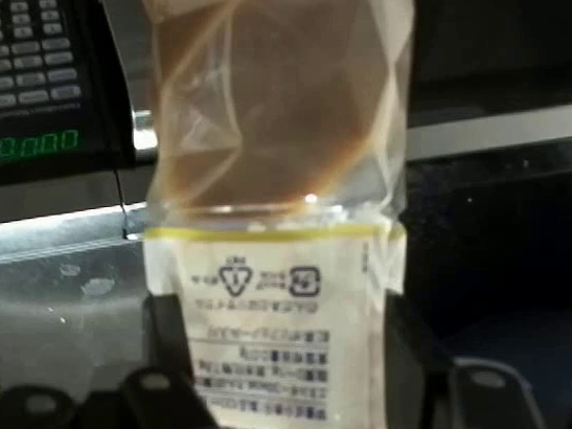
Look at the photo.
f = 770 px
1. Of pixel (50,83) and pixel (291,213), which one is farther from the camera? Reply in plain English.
Between pixel (50,83) and pixel (291,213), the one that lies farther from the camera is pixel (50,83).
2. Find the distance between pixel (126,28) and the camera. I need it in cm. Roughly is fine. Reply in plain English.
Pixel (126,28) sits 43 centimetres from the camera.
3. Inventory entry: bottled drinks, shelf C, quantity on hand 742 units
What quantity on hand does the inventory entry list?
742 units
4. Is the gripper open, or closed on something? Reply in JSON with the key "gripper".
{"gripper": "closed on something"}
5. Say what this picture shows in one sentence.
A gripper holds an upside-down clear plastic bottle of brown liquid in front of an appliance with a keypad and a green display.
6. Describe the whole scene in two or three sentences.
A clear plastic bottle with brown liquid and a pale label printed in Japanese appears upside down between dark gripper fingers. Behind it are dark and silver surfaces, with a keypad and a glowing green digital display at the upper left. The picture is somewhat blurry.
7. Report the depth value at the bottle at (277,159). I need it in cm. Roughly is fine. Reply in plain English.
The camera is separated from the bottle at (277,159) by 16 centimetres.
